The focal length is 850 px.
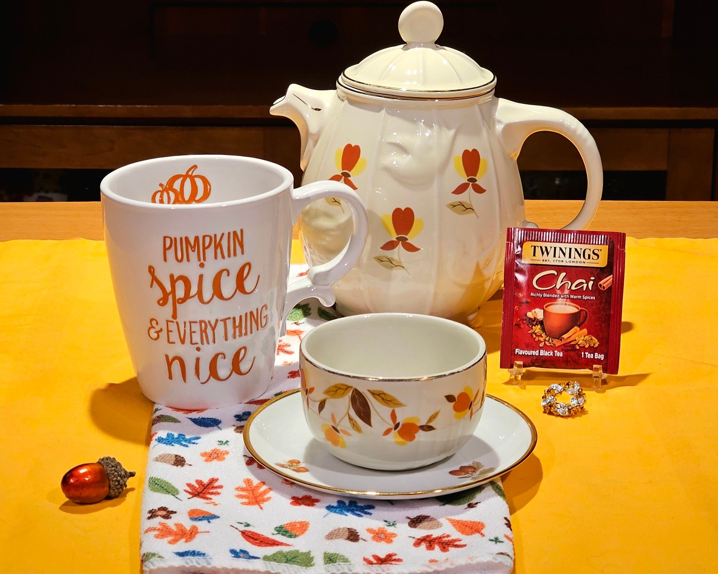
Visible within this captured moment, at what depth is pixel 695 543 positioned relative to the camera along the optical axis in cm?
43

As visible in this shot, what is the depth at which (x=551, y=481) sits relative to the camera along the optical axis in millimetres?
491

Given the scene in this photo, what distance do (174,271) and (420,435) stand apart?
19cm

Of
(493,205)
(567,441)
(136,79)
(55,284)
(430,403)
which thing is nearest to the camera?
(430,403)

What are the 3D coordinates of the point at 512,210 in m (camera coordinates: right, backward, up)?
(0.12, -0.68, 0.06)

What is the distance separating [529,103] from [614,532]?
114 centimetres

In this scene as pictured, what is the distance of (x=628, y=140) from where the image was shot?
152cm

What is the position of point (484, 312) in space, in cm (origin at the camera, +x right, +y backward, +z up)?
(11, -76, -2)

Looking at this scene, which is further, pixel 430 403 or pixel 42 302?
pixel 42 302

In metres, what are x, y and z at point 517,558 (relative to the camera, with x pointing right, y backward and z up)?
(0.08, -0.42, -0.14)

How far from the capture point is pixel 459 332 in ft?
1.68

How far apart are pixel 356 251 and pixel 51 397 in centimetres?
24

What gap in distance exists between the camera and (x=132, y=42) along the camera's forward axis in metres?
1.93

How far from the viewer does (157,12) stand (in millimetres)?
1919

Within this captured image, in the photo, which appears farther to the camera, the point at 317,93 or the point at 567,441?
the point at 317,93

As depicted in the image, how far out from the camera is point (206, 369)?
569mm

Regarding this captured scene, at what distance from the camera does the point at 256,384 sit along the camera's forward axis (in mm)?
596

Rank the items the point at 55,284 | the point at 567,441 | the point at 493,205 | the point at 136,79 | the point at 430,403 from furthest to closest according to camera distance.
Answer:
the point at 136,79 → the point at 55,284 → the point at 493,205 → the point at 567,441 → the point at 430,403

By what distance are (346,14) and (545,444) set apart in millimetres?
1584

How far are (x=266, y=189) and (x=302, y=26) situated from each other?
1437 millimetres

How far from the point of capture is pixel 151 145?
1.50 metres

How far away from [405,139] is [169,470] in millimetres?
305

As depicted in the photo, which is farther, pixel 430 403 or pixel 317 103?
pixel 317 103
